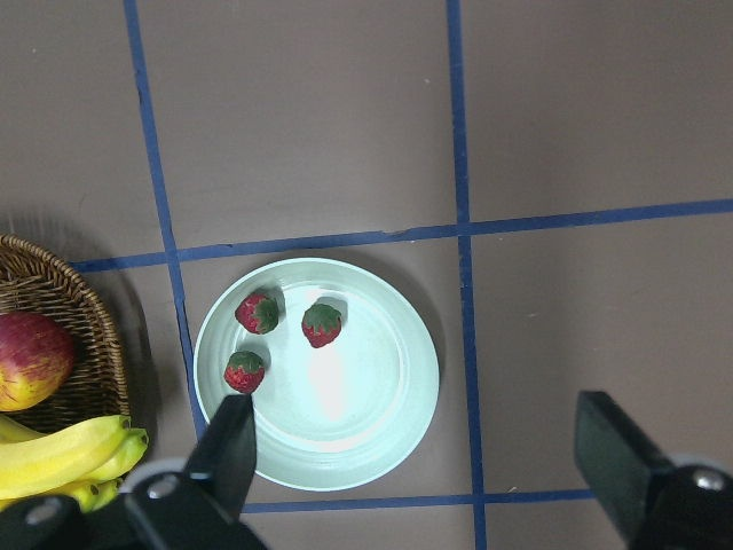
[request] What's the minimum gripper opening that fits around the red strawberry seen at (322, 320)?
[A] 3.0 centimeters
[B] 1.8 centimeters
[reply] A
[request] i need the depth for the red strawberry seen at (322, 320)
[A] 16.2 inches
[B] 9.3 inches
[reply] A
